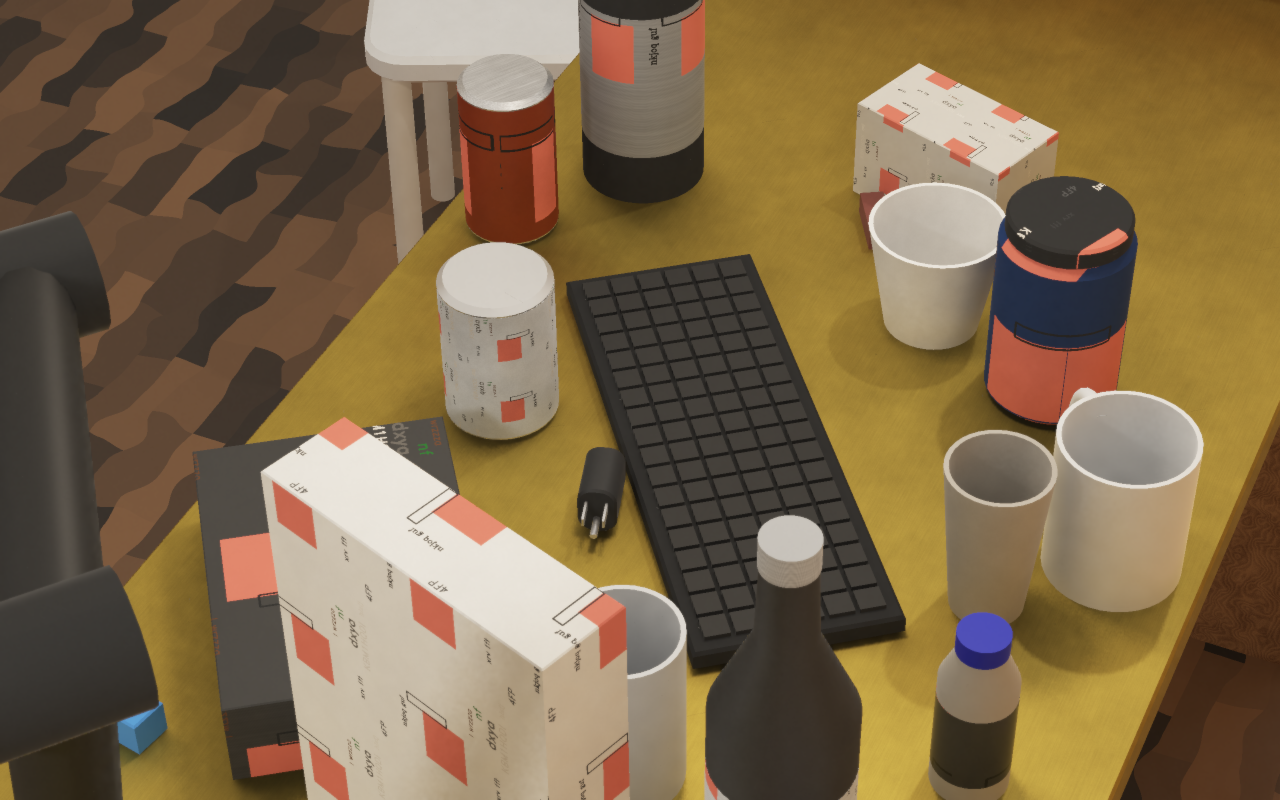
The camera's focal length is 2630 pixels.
How far is the bottle at (975, 712) from me, looking through this camera (m)?
Answer: Roughly 1.42 m from the viewpoint.
Depth estimate for the mug at (1114, 522), please. Report lengths in m.
Answer: Around 1.53 m.
Would you say the jar at (1059, 295) or point (368, 235) is farther from the camera?
Answer: Point (368, 235) is farther.
Quick one: depth of point (611, 453) (m)?
Answer: About 1.64 m from the camera.
